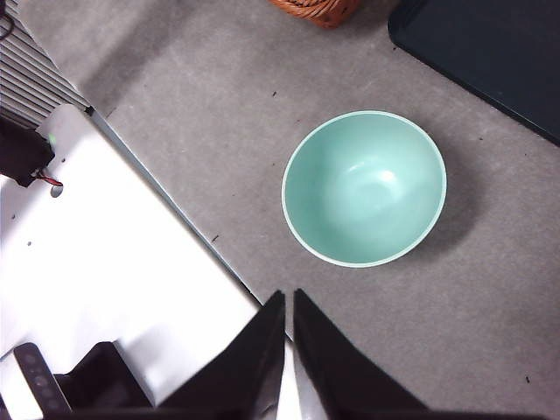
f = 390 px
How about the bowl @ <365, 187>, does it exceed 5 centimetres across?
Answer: yes
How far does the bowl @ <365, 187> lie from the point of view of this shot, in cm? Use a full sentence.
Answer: The z-distance from the camera to the bowl @ <365, 187> is 33.8 centimetres.
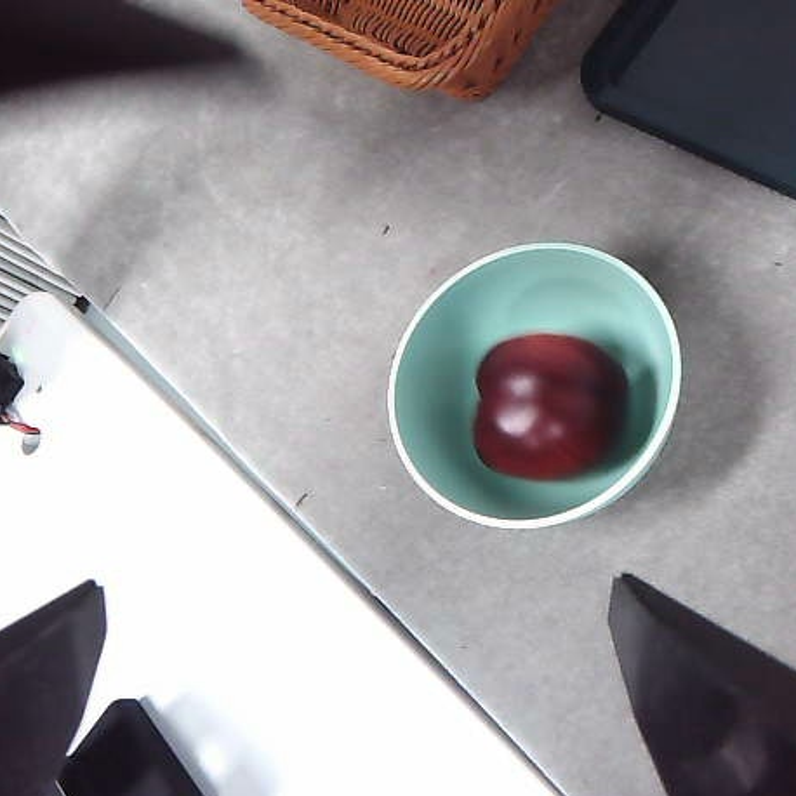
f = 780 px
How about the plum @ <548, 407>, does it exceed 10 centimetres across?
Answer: no
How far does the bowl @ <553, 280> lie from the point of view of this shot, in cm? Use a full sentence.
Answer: The z-distance from the camera to the bowl @ <553, 280> is 34.4 centimetres.
